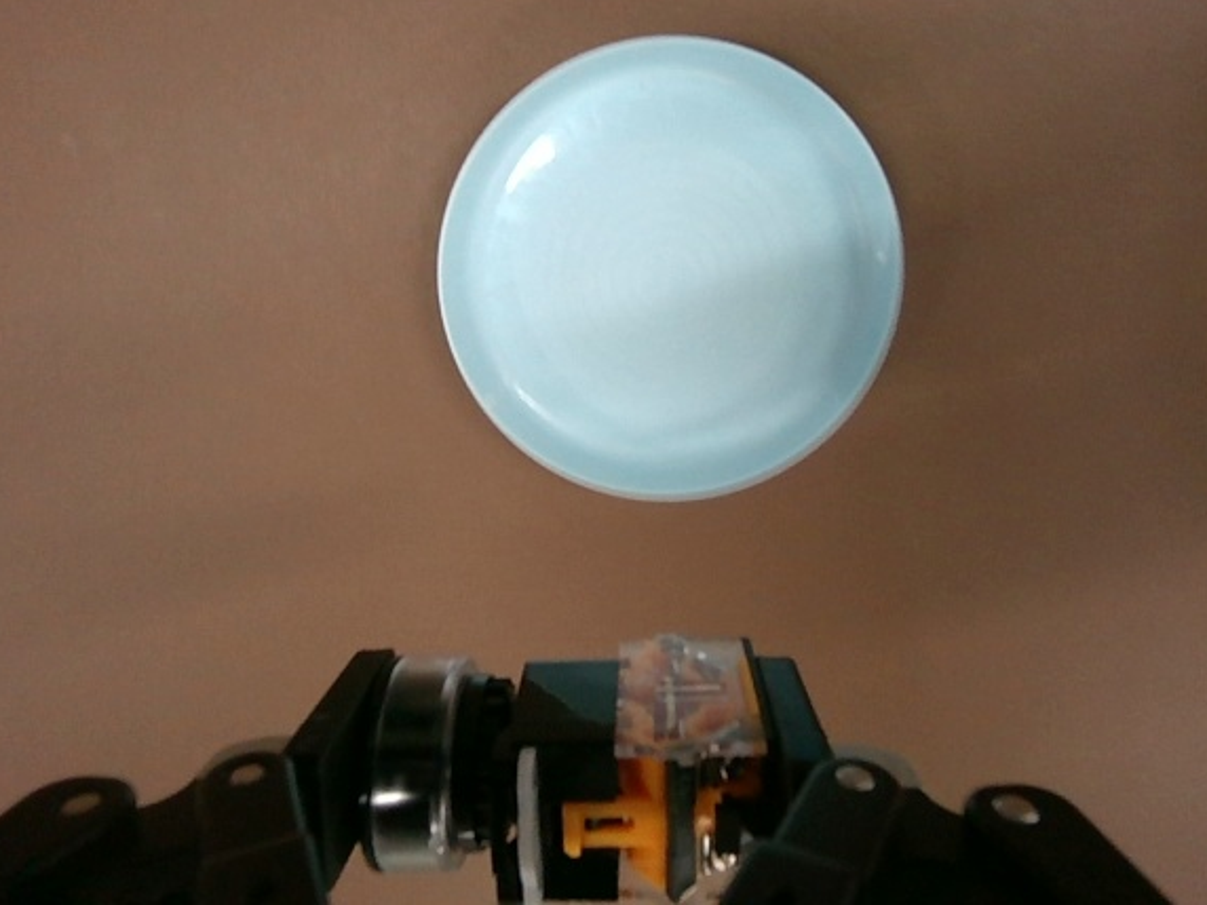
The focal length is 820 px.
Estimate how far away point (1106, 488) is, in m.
0.380
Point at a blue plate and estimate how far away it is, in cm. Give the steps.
Position in the image: (672, 262)
Edges: (461, 373), (878, 164)
Apparent size = √((878 − 461)² + (373 − 164)²) = 466 px
Physical size ≈ 18.6 cm
Depth = focal length × physical size / apparent size = 820 × 18.6 / 466 = 32.7 cm
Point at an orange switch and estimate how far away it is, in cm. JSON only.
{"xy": [650, 766], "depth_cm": 12.2}
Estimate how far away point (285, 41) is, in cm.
31.4
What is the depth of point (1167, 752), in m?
0.432
